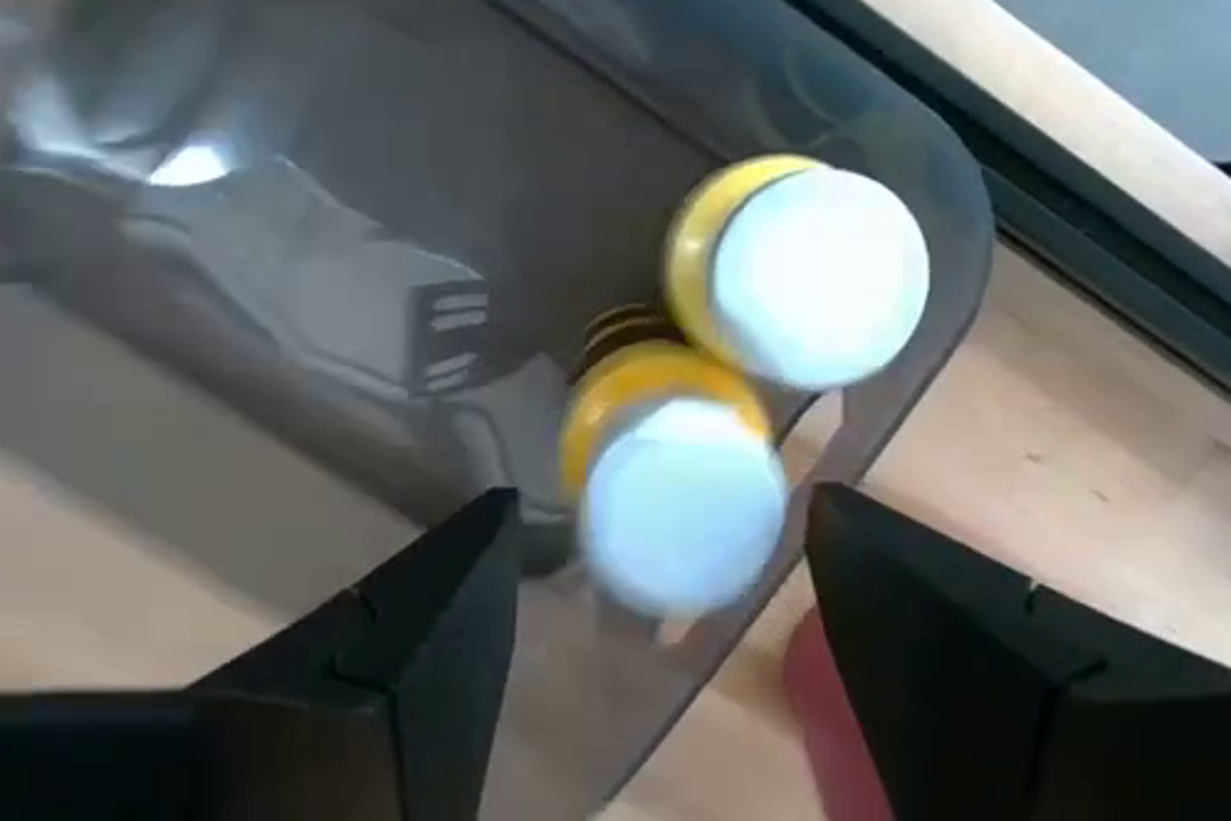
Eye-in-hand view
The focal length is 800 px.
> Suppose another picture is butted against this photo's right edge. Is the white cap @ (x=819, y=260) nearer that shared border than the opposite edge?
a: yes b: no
a
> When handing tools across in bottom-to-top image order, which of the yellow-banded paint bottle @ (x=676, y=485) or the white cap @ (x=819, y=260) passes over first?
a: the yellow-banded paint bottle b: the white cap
a
